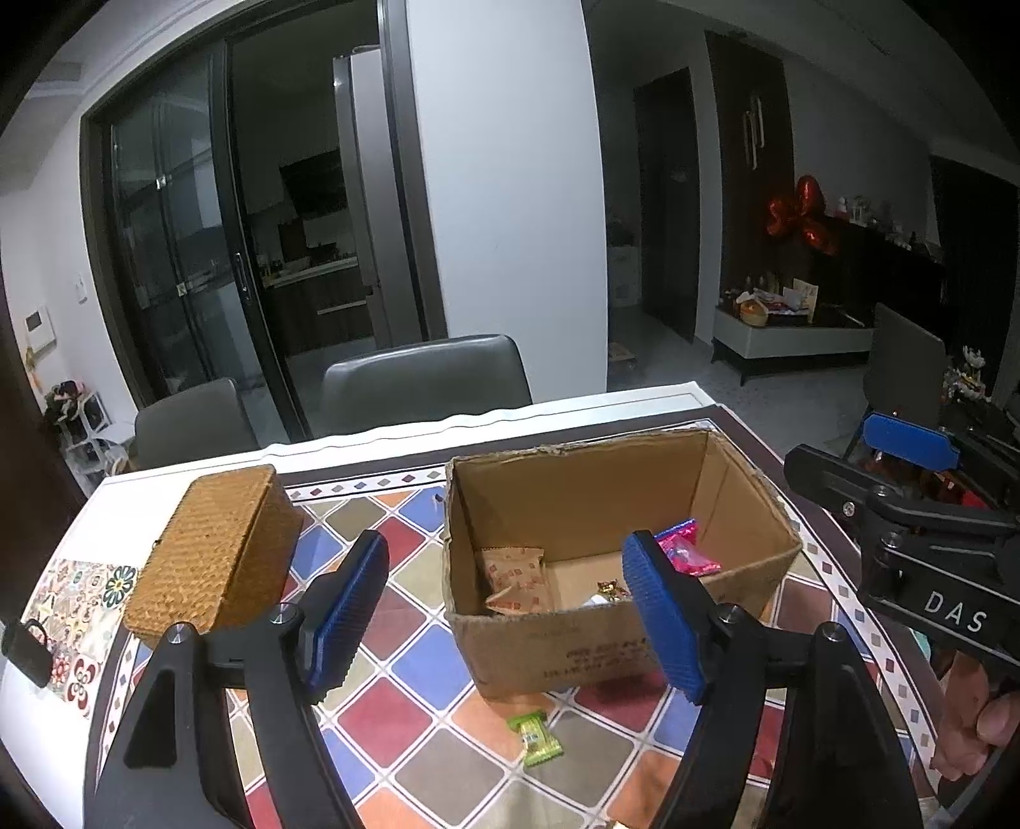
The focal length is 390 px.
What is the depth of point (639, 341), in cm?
271.4
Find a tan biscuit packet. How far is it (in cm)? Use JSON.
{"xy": [515, 574], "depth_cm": 32.8}
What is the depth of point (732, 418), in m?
0.574
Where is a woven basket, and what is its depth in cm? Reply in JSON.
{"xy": [217, 549], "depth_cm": 31.4}
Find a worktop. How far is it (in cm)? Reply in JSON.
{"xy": [415, 638], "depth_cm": 33.0}
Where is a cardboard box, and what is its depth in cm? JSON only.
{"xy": [638, 645], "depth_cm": 22.6}
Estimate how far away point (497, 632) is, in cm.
19.5
